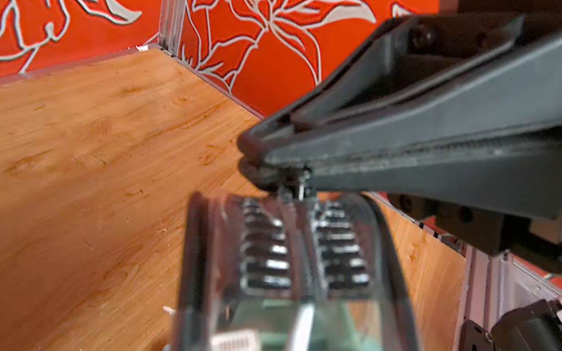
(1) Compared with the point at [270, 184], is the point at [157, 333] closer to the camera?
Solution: no
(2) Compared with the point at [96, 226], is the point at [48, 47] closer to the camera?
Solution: no
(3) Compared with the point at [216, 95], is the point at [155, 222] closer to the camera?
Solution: yes
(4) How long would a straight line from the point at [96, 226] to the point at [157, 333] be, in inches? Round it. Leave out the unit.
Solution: 6
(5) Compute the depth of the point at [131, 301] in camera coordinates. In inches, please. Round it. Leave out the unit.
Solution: 15
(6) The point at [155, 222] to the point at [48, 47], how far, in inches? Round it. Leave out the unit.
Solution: 15
